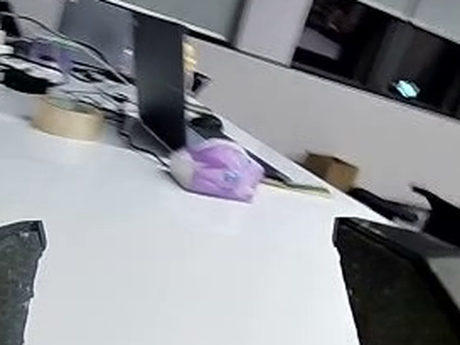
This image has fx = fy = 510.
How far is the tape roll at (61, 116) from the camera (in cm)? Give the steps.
Actual size ≈ 10.8 cm
Edges: (37, 110), (102, 128)
Apparent size = sqrt((102 - 37)^2 + (128 - 110)^2) = 67 px
Depth = focal length * actual size / apparent size = 510 * 10.8 / 67 = 82.2 cm
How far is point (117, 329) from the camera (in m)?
0.368
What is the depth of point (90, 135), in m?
0.847
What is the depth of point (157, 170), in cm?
80.5
